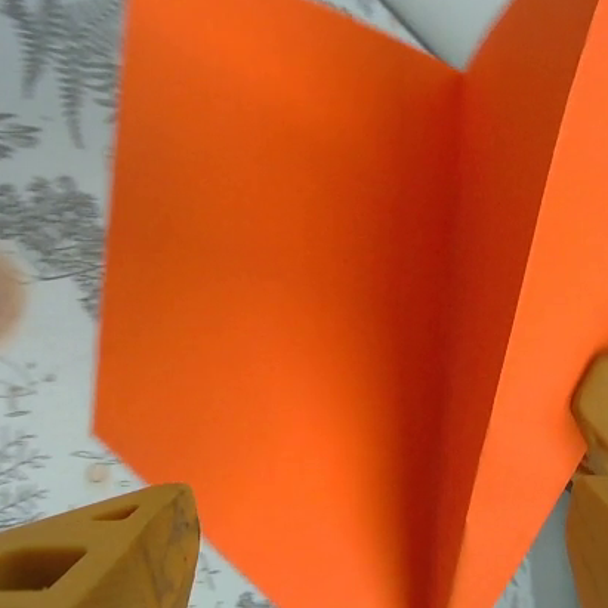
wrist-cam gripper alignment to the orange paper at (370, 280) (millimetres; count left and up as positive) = (2, 10)
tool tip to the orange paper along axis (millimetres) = 67
